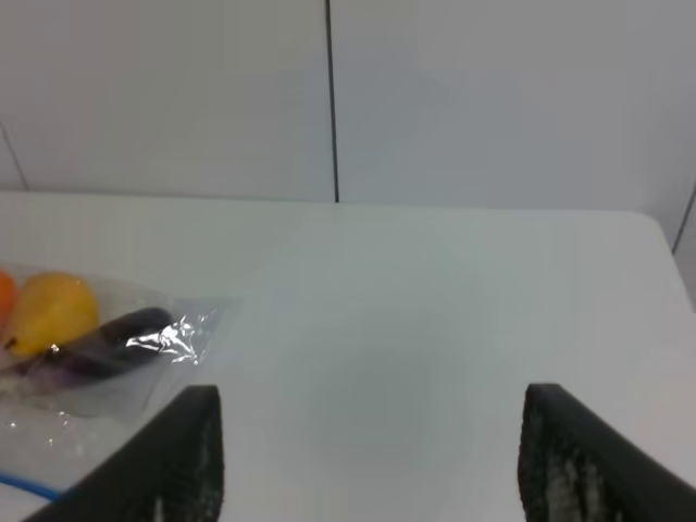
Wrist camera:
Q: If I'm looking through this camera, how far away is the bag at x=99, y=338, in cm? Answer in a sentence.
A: The camera is separated from the bag at x=99, y=338 by 60.6 cm.
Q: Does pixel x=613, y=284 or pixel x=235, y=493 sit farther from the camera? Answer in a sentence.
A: Comparing how far pixel x=613, y=284 and pixel x=235, y=493 are from the camera, the farther is pixel x=613, y=284.
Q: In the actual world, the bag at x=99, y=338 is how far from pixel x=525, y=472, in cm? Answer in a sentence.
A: The vector from the bag at x=99, y=338 to pixel x=525, y=472 has a length of 55.4 cm.
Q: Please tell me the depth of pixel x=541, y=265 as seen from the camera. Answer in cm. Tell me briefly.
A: The picture puts pixel x=541, y=265 at a depth of 68.6 cm.
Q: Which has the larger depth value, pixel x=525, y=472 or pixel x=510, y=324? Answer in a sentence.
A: Of pixel x=525, y=472 and pixel x=510, y=324, the one with the larger depth is pixel x=510, y=324.
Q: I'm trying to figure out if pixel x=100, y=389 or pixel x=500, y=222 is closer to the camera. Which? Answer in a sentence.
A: Between pixel x=100, y=389 and pixel x=500, y=222, the one more in the foreground is pixel x=100, y=389.
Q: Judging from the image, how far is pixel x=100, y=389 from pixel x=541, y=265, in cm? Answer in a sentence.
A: The real-world distance between pixel x=100, y=389 and pixel x=541, y=265 is approximately 43.9 cm.
